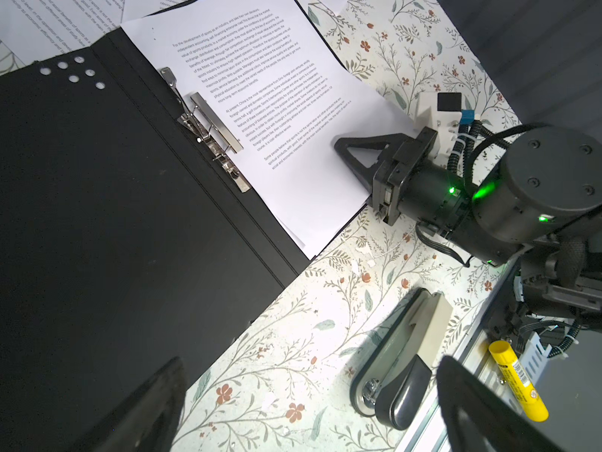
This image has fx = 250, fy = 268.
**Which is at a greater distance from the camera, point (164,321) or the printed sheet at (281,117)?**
It would be the printed sheet at (281,117).

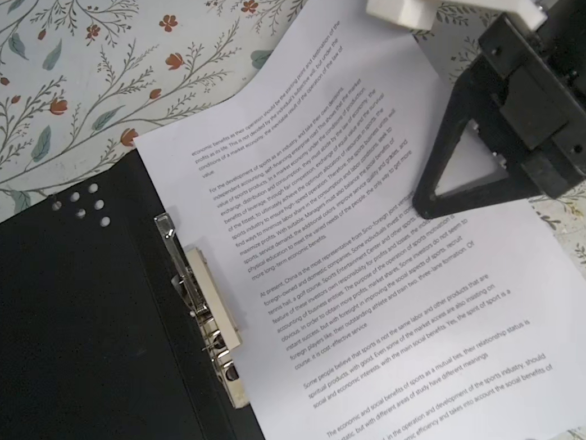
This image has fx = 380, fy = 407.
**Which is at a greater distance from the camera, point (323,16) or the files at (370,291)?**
It would be point (323,16).

